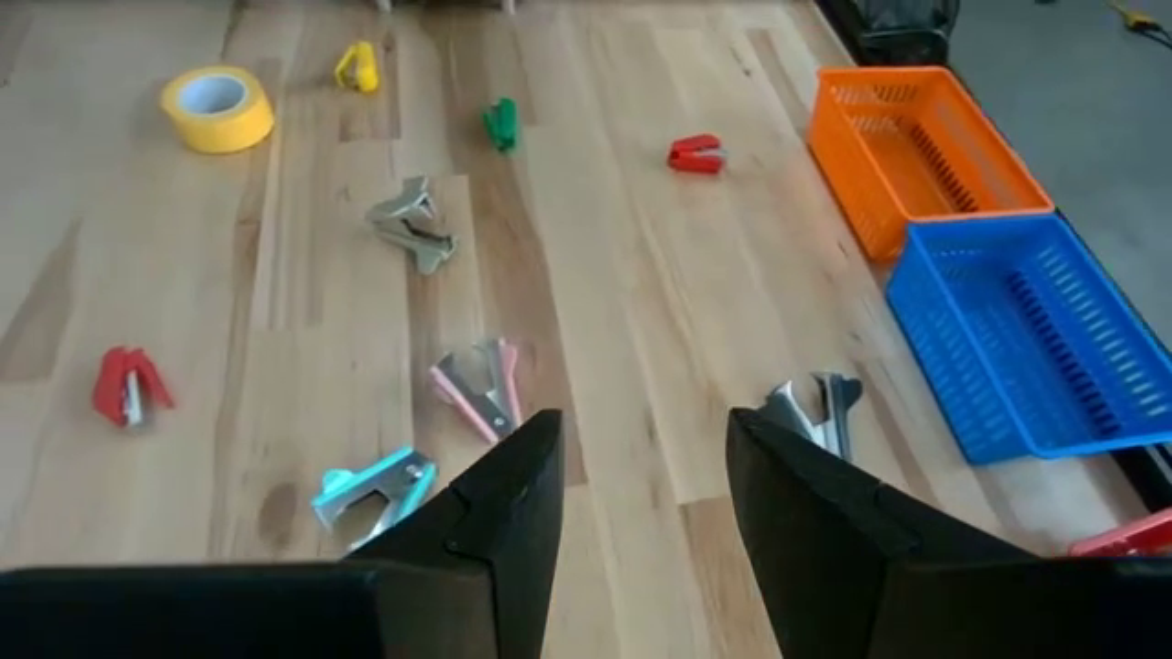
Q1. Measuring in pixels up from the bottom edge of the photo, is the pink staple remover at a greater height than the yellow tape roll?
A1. No

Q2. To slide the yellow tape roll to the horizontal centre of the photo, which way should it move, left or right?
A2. Right

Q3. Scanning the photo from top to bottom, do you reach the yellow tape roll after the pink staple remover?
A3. No

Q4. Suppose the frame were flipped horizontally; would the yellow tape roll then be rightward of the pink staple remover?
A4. Yes

